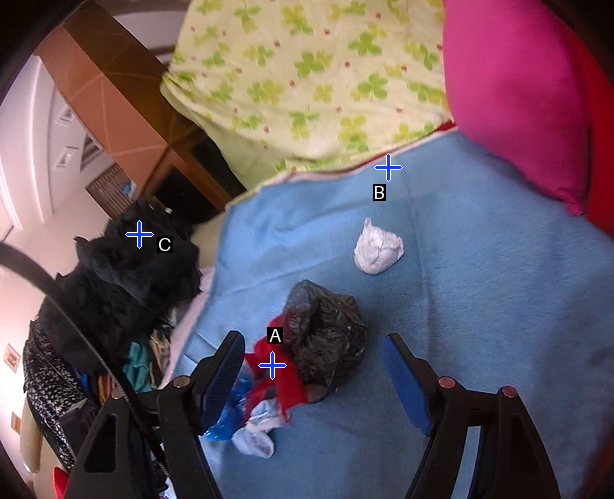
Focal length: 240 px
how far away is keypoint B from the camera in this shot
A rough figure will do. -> From the lens, keypoint B is about 439 mm away.
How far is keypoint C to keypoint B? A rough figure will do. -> The real-world distance between keypoint C and keypoint B is approximately 871 mm.
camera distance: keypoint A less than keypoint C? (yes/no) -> yes
